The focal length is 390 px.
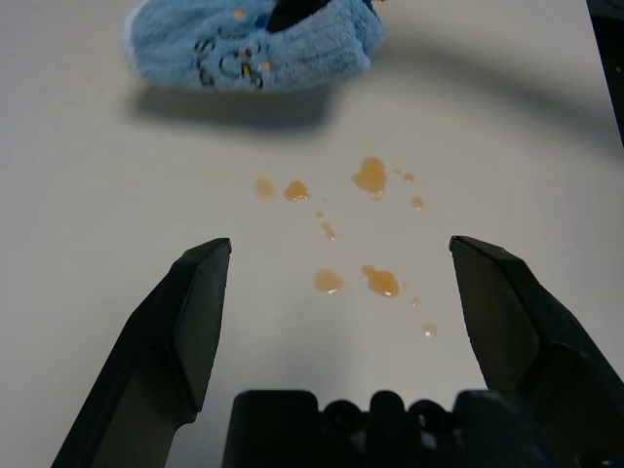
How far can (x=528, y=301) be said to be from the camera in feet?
0.271

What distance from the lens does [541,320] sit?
0.078 metres

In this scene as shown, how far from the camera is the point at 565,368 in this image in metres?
0.073

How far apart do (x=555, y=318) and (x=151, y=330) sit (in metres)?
0.082

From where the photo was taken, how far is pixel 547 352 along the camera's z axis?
0.074 m

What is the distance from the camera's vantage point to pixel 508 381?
8.5 centimetres

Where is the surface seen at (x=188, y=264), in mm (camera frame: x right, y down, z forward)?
(-31, 7, 95)

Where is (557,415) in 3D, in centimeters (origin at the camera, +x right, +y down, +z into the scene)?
(4.8, 3.5, 7.5)

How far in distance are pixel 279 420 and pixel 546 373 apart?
5.5 centimetres

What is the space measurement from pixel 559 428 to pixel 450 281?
0.616 feet

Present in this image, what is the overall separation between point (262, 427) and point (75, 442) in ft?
0.098

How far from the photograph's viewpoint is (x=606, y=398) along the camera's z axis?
0.064 metres

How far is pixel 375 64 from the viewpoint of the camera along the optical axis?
385 millimetres

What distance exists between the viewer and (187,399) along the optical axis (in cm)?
8.6

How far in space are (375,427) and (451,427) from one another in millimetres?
11

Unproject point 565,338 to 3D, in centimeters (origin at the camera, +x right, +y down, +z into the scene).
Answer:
(4.8, 2.0, 7.3)

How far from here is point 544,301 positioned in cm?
8.2
